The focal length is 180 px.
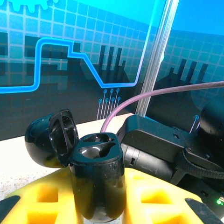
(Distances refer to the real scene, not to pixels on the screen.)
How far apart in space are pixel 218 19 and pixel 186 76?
0.729 ft

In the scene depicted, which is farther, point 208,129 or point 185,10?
point 185,10

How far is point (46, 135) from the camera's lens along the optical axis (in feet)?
0.226

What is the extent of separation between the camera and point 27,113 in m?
0.524

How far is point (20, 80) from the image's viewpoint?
1.558 ft

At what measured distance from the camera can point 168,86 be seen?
2.745 ft

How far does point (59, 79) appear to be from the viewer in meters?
0.561

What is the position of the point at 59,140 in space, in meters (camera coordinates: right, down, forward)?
(-0.023, 0.012, 0.077)

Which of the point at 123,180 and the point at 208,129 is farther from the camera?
the point at 208,129

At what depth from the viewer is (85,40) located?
0.574 metres

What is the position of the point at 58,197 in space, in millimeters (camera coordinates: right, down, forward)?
(-19, 30, 62)

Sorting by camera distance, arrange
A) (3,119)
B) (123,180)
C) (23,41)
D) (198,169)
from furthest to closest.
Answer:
(3,119), (23,41), (198,169), (123,180)

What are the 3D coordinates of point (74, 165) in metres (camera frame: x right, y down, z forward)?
(-0.013, 0.019, 0.063)

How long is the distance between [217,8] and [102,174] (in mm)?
818

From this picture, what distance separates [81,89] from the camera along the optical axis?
63.8 centimetres

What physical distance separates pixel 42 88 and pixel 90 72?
18.4cm

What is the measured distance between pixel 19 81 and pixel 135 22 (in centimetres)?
48.1

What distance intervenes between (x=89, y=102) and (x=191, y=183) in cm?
55.2

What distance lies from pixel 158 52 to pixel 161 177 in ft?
2.484

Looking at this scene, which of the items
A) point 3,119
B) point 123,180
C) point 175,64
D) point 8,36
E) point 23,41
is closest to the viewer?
point 123,180

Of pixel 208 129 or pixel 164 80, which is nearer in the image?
pixel 208 129

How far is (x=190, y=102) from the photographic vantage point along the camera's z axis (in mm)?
783

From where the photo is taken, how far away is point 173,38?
79.2 centimetres
